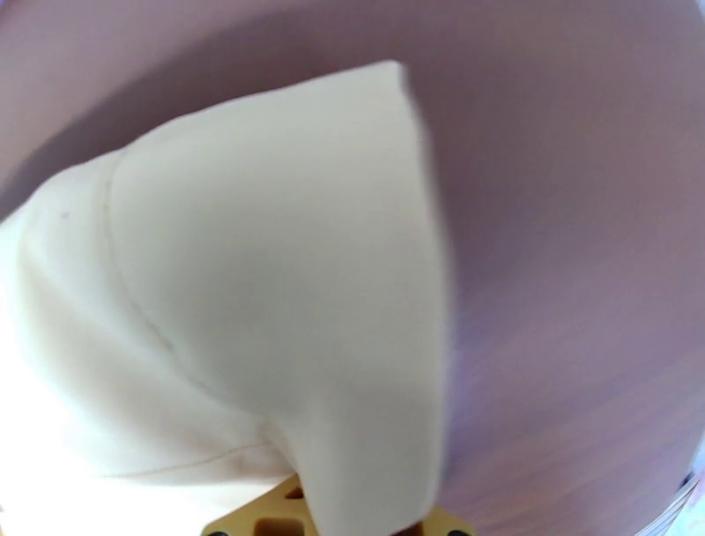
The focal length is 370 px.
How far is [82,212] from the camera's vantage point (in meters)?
0.087

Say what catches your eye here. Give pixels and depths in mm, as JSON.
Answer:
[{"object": "cloth", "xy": [264, 308], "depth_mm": 101}]

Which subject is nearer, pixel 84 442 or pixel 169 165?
pixel 169 165

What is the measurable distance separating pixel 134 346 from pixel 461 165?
0.114 m

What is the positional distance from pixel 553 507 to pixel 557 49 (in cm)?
22.3

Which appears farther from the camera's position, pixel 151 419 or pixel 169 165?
pixel 151 419

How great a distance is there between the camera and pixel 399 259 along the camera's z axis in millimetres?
106

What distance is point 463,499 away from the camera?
0.143 metres

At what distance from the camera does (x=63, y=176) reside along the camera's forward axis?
0.285ft

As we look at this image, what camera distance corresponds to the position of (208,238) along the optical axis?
3.73 inches

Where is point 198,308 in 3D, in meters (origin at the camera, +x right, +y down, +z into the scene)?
(-0.041, 0.004, 0.100)

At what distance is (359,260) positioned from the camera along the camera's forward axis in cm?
10.3

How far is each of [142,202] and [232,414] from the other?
70 mm

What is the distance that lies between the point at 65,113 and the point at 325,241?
0.101 m

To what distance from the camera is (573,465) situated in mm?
147

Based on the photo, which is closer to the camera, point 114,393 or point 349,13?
point 349,13

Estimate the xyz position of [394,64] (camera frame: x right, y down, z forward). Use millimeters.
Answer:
(14, -65, 90)

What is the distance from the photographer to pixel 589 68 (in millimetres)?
90
